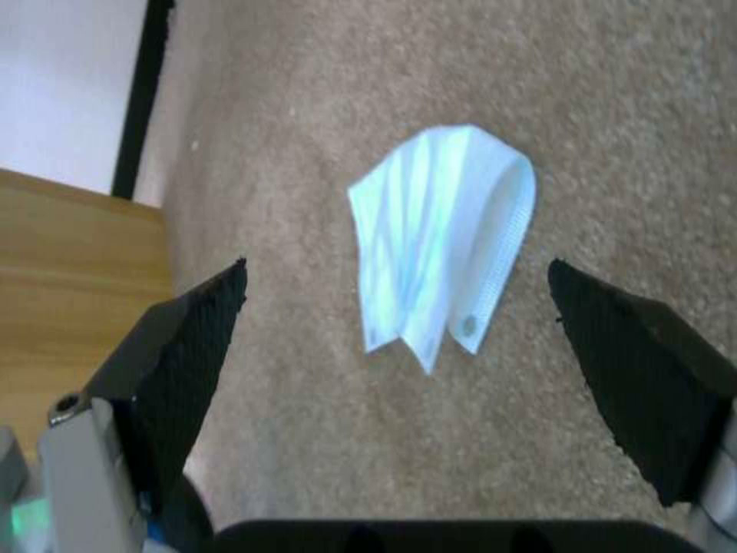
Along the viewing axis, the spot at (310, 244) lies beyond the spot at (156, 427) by 0.25 meters.
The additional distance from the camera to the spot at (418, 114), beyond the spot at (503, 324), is 0.05 meters.
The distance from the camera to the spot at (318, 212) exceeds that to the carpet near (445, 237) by 0.11 meters.
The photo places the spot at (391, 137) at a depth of 0.26 meters.
